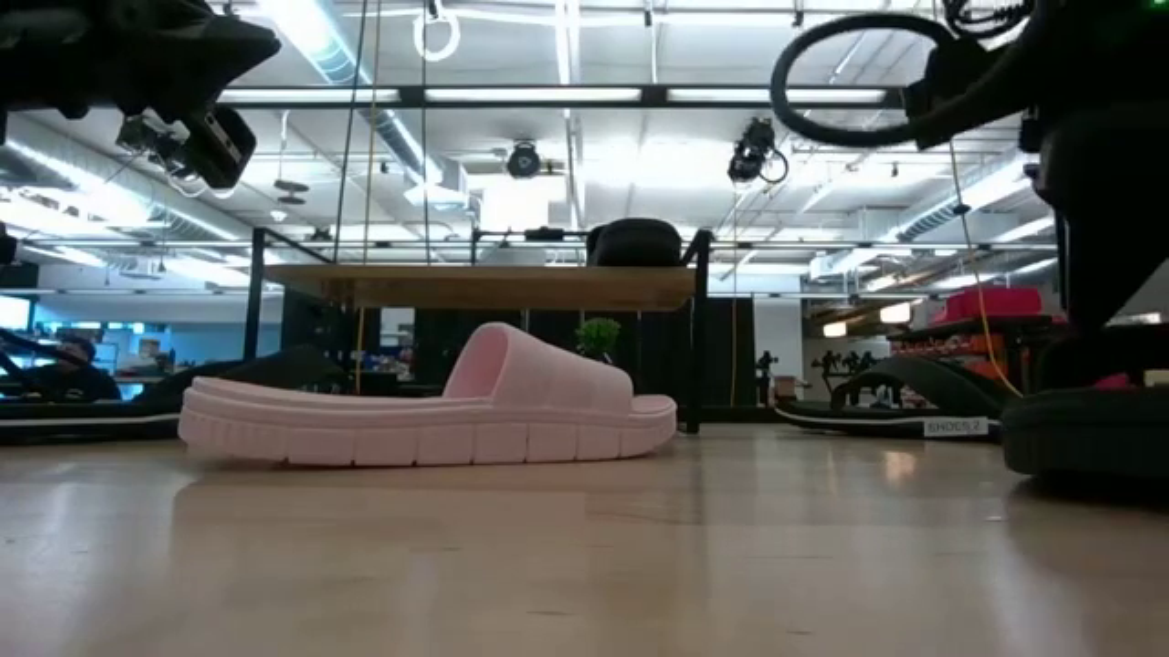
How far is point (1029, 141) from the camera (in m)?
0.32
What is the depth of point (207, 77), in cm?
36.0
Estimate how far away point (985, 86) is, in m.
0.26
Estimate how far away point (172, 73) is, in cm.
37.6
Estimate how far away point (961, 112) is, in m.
0.25
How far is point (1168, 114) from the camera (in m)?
0.18
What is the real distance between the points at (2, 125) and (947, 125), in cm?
56.6
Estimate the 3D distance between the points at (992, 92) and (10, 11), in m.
0.53
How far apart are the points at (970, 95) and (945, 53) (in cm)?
2.0
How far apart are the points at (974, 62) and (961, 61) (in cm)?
0.5
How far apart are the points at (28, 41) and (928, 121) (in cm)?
49.4
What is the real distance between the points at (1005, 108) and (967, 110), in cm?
2.3
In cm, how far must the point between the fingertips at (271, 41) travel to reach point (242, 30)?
1.6
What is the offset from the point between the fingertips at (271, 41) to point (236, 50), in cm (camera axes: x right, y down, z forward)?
-1.7, 0.9, -0.7
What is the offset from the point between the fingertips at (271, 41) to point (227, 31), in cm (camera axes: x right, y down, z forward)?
-2.0, 0.0, -1.0
